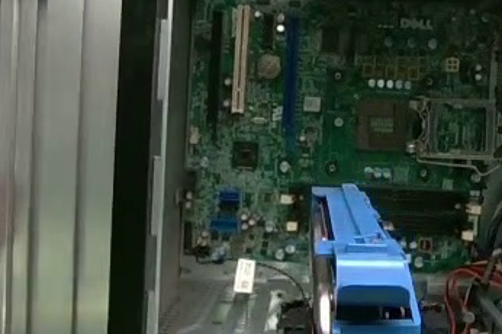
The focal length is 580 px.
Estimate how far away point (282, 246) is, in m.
0.470
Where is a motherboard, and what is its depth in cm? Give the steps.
Position in the image: (343, 77)
Endpoints: (190, 110), (501, 124)
Apparent size = sqrt((501 - 190)**2 + (124 - 110)**2) = 311 px
Actual size ~ 24.6 cm
Depth = focal length * actual size / apparent size = 580 * 24.6 / 311 = 45.9 cm
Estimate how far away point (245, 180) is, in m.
0.469
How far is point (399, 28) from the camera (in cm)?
46.6
